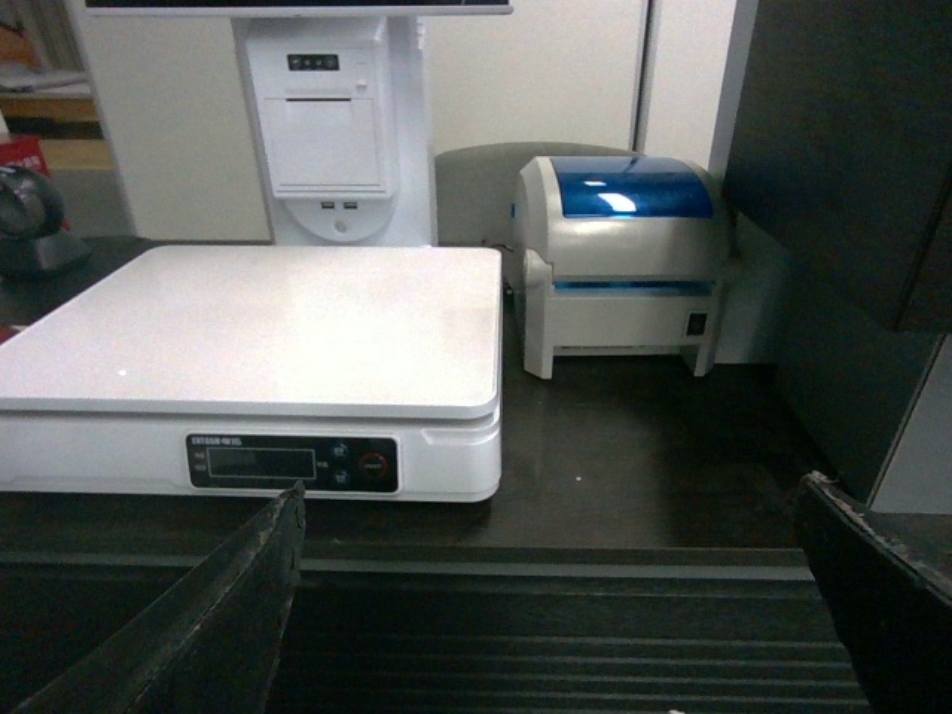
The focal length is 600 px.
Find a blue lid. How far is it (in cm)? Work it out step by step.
Pixel: (616, 200)
Endpoints: (560, 187), (704, 187)
Apparent size = 704 − 560 = 144 px
Physical size ≈ 12.0 cm
Distance = focal length × physical size / apparent size = 600 × 12.0 / 144 = 50.0 cm
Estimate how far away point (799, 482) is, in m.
0.426
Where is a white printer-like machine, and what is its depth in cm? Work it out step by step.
Pixel: (622, 237)
Endpoints: (521, 267), (725, 267)
Apparent size = 725 − 521 = 204 px
Physical size ≈ 16.9 cm
Distance = focal length × physical size / apparent size = 600 × 16.9 / 204 = 49.7 cm
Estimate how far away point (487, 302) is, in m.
0.481
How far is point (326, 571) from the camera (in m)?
0.388
